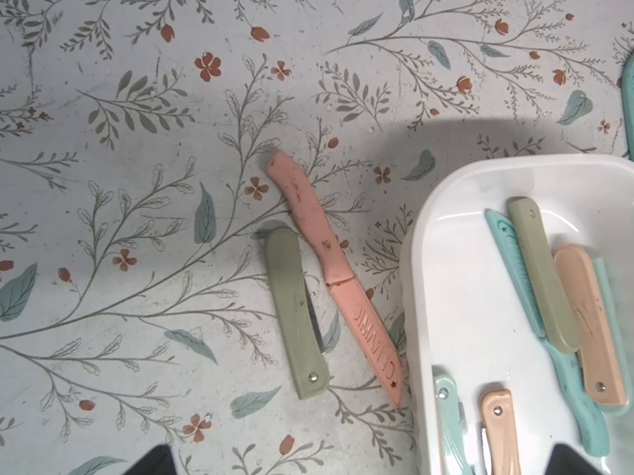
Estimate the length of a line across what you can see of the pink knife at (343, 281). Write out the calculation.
Actual span ≈ 16.6 cm
Edges: (274, 152), (403, 392)
Span in the image = √((403 - 274)² + (392 - 152)²) = 272 px
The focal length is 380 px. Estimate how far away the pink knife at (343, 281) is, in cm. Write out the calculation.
Depth = focal length · actual span / span in the image = 380 · 16.6 / 272 = 23.2 cm
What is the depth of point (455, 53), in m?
0.274
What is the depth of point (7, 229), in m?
0.219
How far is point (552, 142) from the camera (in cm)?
28.3
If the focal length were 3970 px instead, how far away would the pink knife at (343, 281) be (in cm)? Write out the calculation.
Depth = focal length · actual span / span in the image = 3970 · 16.6 / 272 = 242.3 cm
